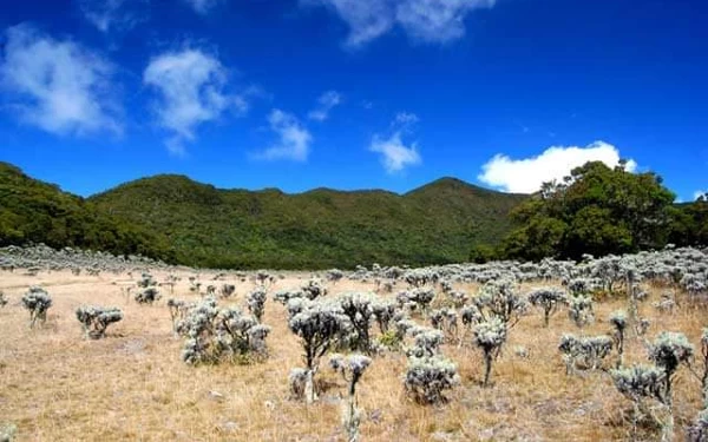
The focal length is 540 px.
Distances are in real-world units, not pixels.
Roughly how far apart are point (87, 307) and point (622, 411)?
21789mm

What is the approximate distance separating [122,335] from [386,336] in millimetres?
12510

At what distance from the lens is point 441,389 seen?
13305mm

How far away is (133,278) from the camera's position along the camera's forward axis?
5403 centimetres

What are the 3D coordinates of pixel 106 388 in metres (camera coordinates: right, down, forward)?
(-7.04, 4.77, 15.34)

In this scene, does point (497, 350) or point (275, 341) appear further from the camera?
point (275, 341)

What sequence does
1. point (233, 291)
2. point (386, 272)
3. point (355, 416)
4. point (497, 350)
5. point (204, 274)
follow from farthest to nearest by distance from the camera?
point (204, 274), point (386, 272), point (233, 291), point (497, 350), point (355, 416)

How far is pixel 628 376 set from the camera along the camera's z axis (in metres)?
10.2

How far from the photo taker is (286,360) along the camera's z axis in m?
18.2

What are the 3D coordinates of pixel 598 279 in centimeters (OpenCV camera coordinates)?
(1412, 340, 3106)

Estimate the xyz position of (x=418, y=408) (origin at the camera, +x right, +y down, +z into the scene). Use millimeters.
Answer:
(1477, 4310, 12375)

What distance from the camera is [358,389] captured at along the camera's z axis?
14219mm

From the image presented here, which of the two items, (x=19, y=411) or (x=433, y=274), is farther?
(x=433, y=274)

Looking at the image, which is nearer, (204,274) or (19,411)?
(19,411)

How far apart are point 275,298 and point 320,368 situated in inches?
512

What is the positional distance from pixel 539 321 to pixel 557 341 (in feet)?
15.9

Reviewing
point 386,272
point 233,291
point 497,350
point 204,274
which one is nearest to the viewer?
point 497,350

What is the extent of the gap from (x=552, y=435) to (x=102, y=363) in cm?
1494

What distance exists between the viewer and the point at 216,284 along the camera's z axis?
154 ft

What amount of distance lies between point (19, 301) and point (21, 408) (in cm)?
2365

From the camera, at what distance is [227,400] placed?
13945mm

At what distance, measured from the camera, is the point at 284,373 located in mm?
16453

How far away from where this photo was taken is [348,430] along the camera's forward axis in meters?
10.7
